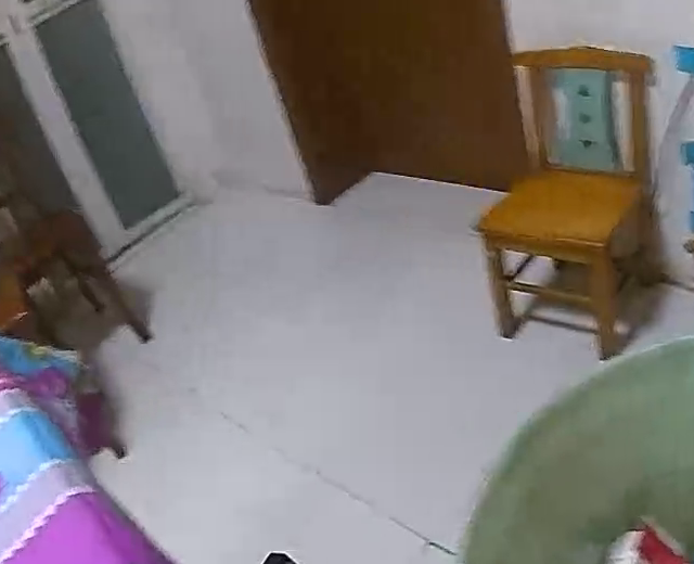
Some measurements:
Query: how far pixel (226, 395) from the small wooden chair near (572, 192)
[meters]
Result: Between pixel (226, 395) and the small wooden chair near (572, 192), the distance is 0.83 metres.
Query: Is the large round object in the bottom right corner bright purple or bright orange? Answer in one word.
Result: Neither
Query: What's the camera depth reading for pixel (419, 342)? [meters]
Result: Pixel (419, 342) appears at a camera distance of 1.36 metres.
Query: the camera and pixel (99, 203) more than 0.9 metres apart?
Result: yes
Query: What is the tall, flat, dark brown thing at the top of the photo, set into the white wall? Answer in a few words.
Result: A brown door
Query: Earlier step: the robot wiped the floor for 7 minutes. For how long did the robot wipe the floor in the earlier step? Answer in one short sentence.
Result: It wiped the floor for 7 minutes.
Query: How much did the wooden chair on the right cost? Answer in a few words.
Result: Can't tell from the photo
